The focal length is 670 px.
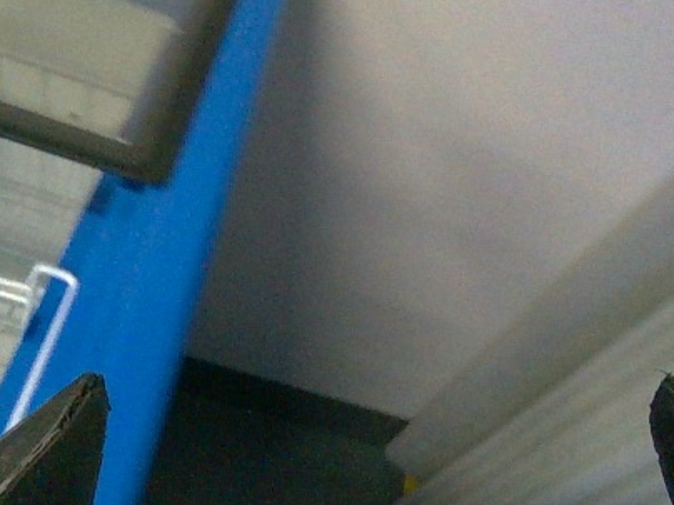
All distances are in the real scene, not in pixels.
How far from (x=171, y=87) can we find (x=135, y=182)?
0.07 metres

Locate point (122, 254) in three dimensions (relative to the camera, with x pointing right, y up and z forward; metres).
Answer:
(-0.094, -0.001, 0.289)

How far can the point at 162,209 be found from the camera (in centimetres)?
29.2

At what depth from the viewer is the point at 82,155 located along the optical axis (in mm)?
295

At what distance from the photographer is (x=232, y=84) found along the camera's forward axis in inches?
14.27

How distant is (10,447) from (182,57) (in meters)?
0.33

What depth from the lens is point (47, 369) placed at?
0.884ft

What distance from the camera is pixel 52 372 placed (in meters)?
0.27

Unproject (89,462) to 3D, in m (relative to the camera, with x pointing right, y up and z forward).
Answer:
(-0.035, -0.030, 0.093)

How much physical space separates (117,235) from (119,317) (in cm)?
5.4

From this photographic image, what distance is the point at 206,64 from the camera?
15.05 inches

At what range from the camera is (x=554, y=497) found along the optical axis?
0.66 meters

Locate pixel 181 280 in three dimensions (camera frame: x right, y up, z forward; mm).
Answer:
(-64, -12, 273)

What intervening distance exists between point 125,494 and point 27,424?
0.15 m

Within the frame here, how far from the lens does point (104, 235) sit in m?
0.31

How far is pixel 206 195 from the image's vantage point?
30.2cm
